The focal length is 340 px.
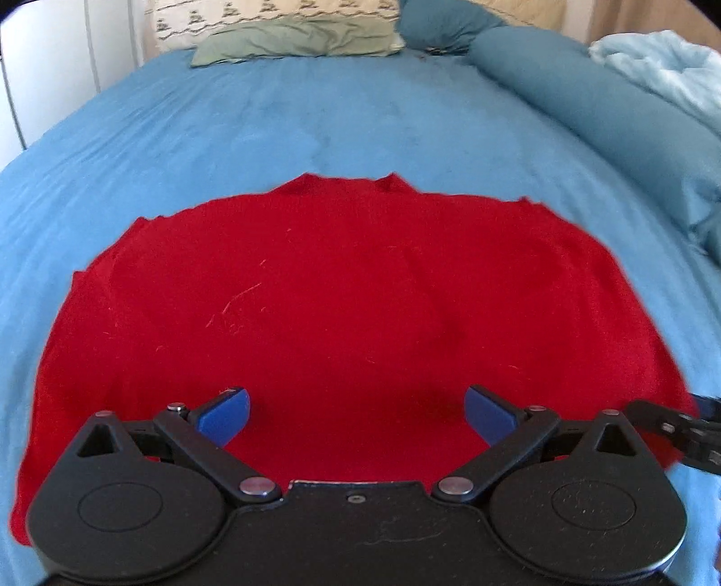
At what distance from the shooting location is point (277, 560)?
4.2 cm

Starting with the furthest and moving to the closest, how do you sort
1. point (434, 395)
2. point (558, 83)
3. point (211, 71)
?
1. point (211, 71)
2. point (558, 83)
3. point (434, 395)

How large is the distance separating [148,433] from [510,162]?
43.9cm

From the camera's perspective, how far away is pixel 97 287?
0.631 ft

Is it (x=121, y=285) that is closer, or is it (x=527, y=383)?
(x=527, y=383)

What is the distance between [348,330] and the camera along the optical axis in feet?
0.604

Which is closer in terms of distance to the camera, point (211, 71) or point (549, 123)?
point (549, 123)

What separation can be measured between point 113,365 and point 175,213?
0.151m

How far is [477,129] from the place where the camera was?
0.422 m

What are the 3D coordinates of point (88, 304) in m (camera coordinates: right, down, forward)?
(-0.194, -0.007, 0.184)

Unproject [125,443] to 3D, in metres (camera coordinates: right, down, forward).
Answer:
(-0.061, 0.034, 0.067)

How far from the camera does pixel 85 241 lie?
230 mm

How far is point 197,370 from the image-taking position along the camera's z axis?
0.540ft

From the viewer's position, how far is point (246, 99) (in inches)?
18.13

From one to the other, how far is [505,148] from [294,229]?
1.088 ft

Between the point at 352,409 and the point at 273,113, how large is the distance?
0.438 meters

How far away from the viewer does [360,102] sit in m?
0.459

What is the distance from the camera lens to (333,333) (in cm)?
18.3

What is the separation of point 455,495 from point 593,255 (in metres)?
0.288

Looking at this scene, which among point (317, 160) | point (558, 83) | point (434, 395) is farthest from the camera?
point (558, 83)

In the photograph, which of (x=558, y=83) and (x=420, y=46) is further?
(x=420, y=46)

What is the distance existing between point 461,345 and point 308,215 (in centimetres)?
15.1

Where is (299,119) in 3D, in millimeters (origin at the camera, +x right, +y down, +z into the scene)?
(-79, -264, 395)
